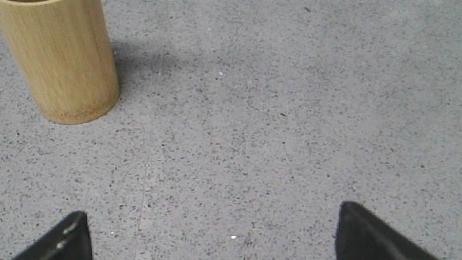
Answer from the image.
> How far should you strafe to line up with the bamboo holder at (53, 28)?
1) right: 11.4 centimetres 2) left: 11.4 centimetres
2
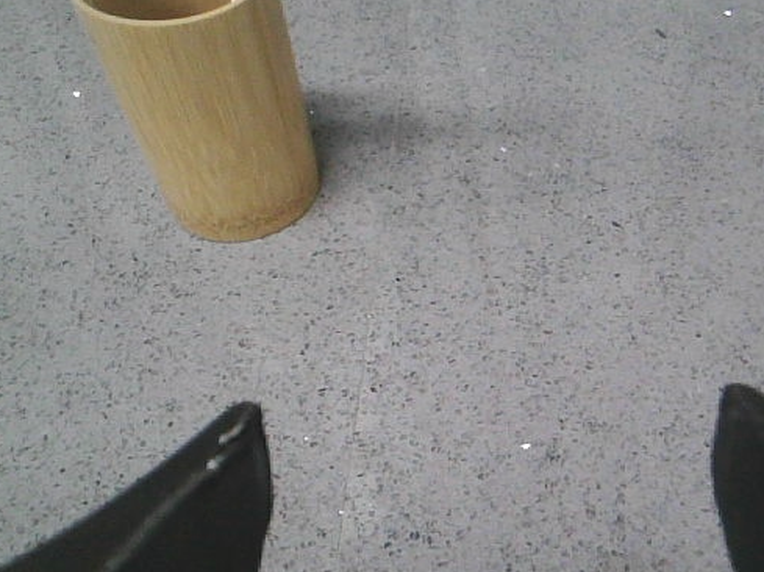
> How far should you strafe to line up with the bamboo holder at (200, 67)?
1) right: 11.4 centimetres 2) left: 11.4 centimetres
2
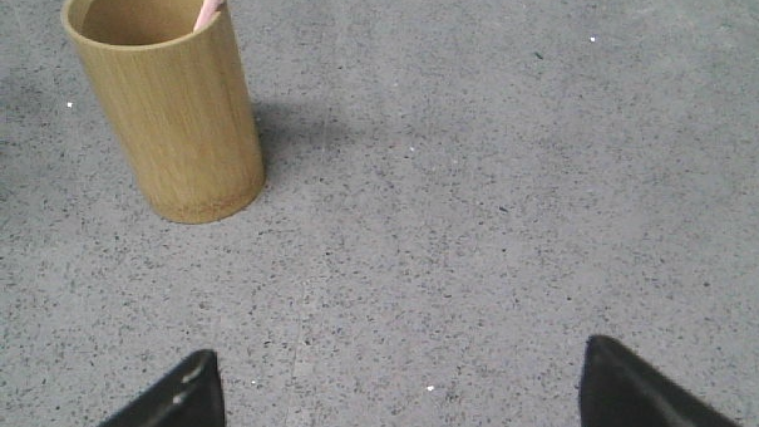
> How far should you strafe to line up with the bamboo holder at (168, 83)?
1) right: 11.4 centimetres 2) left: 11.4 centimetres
2
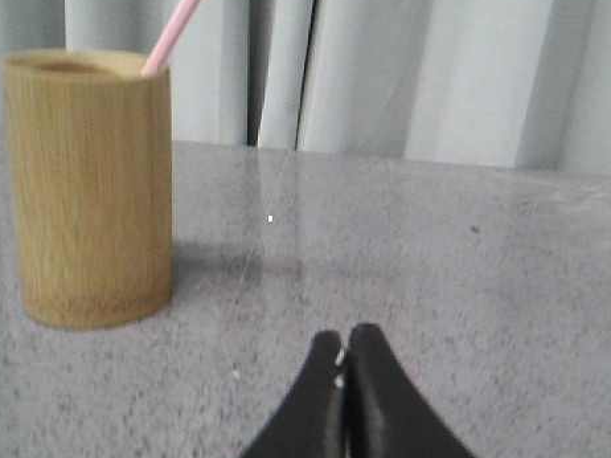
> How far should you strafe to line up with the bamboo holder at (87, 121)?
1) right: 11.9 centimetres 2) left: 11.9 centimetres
2
